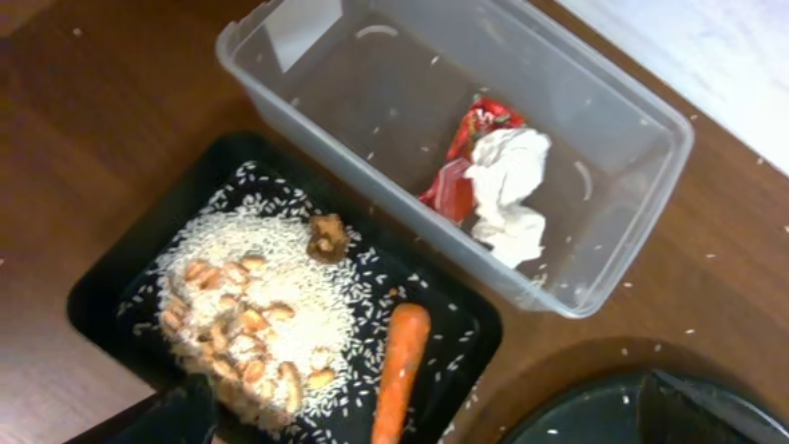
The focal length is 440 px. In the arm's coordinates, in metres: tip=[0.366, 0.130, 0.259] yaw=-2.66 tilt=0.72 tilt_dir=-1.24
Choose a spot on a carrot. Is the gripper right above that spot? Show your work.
Carrot: at (399, 388)
Spot straight below the gripper: (384, 366)
Offset right in the image: about 0.011 m
Offset up in the image: about -0.016 m
Image right, in the arm's axes = (cos(yaw), sin(yaw)) = (cos(-2.66), sin(-2.66)) = (-0.886, -0.463)
Image up, in the arm's axes = (-sin(yaw), cos(yaw)) = (0.463, -0.886)
Move = offset right * image right + offset up * image up = 0.011 * (-0.886, -0.463) + (-0.016) * (0.463, -0.886) = (-0.017, 0.009) m
Goal = tip + move = (0.366, 0.130) + (-0.017, 0.009) = (0.349, 0.139) m
Distance to move = sqrt((-0.017)^2 + 0.009^2) = 0.019 m
Lined up (within 0.02 m)? 0.019 < 0.02, so yes
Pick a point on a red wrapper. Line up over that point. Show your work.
Red wrapper: at (467, 134)
Spot straight below the gripper: (384, 366)
Offset right in the image: about 0.069 m
Offset up in the image: about 0.205 m
Image right, in the arm's axes = (cos(yaw), sin(yaw)) = (cos(-2.66), sin(-2.66)) = (-0.886, -0.463)
Image up, in the arm's axes = (-sin(yaw), cos(yaw)) = (0.463, -0.886)
Move = offset right * image right + offset up * image up = 0.069 * (-0.886, -0.463) + 0.205 * (0.463, -0.886) = (0.034, -0.214) m
Goal = tip + move = (0.366, 0.130) + (0.034, -0.214) = (0.400, -0.084) m
Distance to move = sqrt(0.034^2 + (-0.214)^2) = 0.217 m
Lined up before moving (within 0.02 m)? 0.217 >= 0.02, so no
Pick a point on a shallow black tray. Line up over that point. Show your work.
Shallow black tray: at (127, 268)
Spot straight below the gripper: (384, 366)
Offset right in the image: about -0.200 m
Offset up in the image: about 0.071 m
Image right, in the arm's axes = (cos(yaw), sin(yaw)) = (cos(-2.66), sin(-2.66)) = (-0.886, -0.463)
Image up, in the arm's axes = (-sin(yaw), cos(yaw)) = (0.463, -0.886)
Move = offset right * image right + offset up * image up = -0.200 * (-0.886, -0.463) + 0.071 * (0.463, -0.886) = (0.210, 0.030) m
Goal = tip + move = (0.366, 0.130) + (0.210, 0.030) = (0.576, 0.160) m
Distance to move = sqrt(0.210^2 + 0.030^2) = 0.212 m
Lined up before moving (within 0.02 m)? 0.212 >= 0.02, so no
